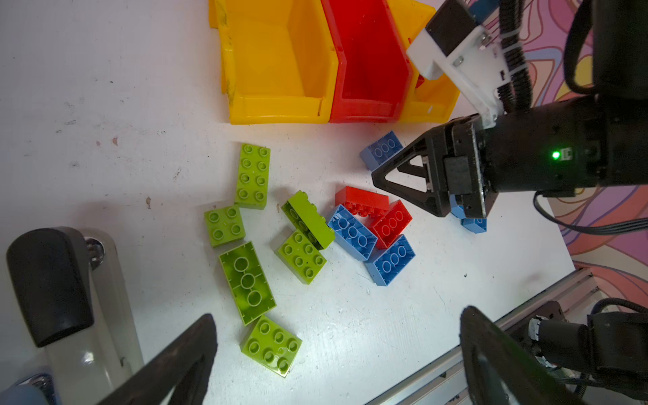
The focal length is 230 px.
Were the lime green brick at pixel (250, 197) moved across to the gripper's other side, would it appear left of the gripper in the image?
=> no
If fog creeps into the image from the top edge, which of the lime green lego at pixel (271, 345) or the lime green brick at pixel (250, 197) is swallowed first?
=> the lime green brick
